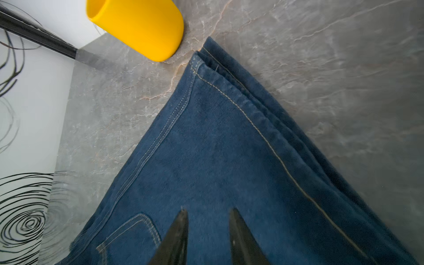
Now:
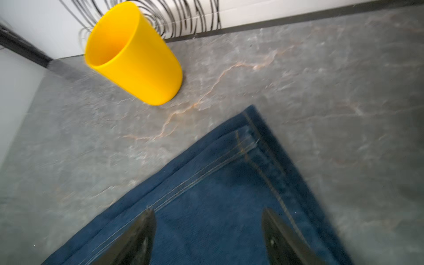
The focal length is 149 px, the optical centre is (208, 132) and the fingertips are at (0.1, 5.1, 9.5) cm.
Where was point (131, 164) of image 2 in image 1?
[148, 122]
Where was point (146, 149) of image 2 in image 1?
[159, 105]
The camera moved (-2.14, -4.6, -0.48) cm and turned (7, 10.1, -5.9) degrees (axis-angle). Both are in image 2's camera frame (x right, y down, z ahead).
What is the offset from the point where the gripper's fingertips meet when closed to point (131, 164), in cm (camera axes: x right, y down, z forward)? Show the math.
Match in image 1: (148, 122)
Lens distortion: small, but non-square pixels can throw off triangulation
Depth by eye ≈ 23.4 cm
Right of the camera ≈ -12.1 cm
Down from the camera ≈ 4.7 cm
Offset = (right, down, depth) - fingertips = (-12.1, 4.7, 23.4) - (0.1, 5.1, 9.5) = (-12.2, -0.4, 13.9) cm
Between the fingers? no
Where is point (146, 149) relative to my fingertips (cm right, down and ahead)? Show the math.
Match in image 1: (159, 105)
Lens distortion: small, but non-square pixels can throw off triangulation
Depth by eye ≈ 23.1 cm
Right of the camera = (x - centre x) · depth / focal length = (146 - 208) · 23.1 / 149 = -9.6 cm
Down from the camera = (y - centre y) · depth / focal length = (149 - 132) · 23.1 / 149 = 2.6 cm
Offset = (right, down, depth) - fingertips = (-9.6, 2.6, 23.1) - (0.1, 5.1, 9.5) = (-9.7, -2.5, 13.6) cm
Between the fingers? no
